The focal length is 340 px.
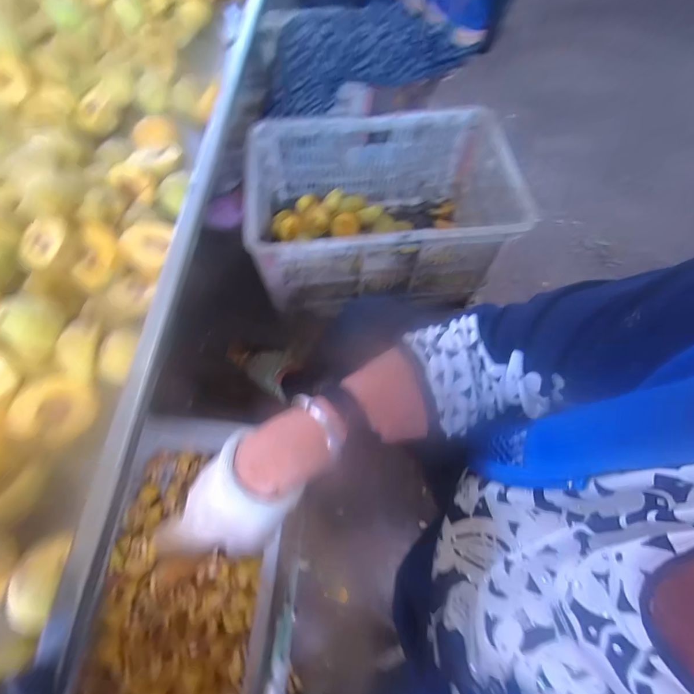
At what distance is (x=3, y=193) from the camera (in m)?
0.394

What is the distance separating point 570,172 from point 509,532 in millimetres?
1122

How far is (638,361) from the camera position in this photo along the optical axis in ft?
0.634

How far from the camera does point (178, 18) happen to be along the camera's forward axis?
1.962 feet

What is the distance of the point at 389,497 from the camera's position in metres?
0.677

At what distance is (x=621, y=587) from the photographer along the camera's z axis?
6.12 inches

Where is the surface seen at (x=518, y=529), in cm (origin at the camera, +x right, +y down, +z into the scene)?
(12.0, 12.9, 24.0)

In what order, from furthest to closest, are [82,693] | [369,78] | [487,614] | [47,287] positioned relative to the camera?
1. [369,78]
2. [82,693]
3. [47,287]
4. [487,614]

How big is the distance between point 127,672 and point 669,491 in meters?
0.759

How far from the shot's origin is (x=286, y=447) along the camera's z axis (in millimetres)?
246

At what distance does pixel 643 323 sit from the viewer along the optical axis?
7.48 inches

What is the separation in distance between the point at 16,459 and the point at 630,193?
4.875 ft

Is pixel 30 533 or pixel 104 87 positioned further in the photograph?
pixel 104 87

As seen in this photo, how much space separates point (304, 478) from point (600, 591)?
174 mm

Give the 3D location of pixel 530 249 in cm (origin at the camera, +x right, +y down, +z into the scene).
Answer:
(46.6, -24.8, 88.4)

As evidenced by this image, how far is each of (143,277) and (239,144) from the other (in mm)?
546

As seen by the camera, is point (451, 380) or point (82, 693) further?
point (82, 693)

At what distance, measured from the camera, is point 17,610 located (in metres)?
0.259

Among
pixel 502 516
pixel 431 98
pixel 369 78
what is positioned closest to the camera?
pixel 502 516

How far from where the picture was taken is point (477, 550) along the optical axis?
26.9 cm

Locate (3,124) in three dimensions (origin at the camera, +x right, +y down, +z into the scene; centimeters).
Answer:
(-47.6, -30.8, 46.8)

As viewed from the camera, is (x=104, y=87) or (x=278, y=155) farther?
(x=278, y=155)

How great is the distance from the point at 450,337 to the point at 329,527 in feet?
1.736
